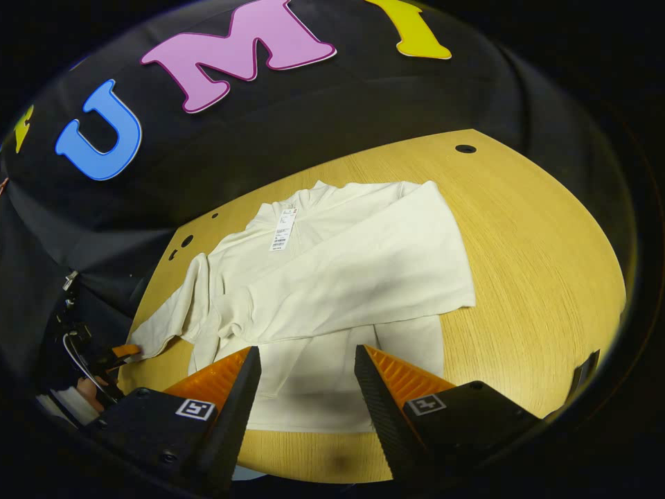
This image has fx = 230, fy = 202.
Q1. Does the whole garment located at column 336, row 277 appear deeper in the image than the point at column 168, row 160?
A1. no

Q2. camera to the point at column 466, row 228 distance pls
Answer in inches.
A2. 11.5

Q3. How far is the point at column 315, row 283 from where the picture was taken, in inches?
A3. 12.1

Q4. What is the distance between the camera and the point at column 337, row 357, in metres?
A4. 0.222

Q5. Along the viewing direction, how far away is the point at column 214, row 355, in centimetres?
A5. 26.6

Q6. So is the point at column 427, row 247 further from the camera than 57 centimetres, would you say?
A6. no

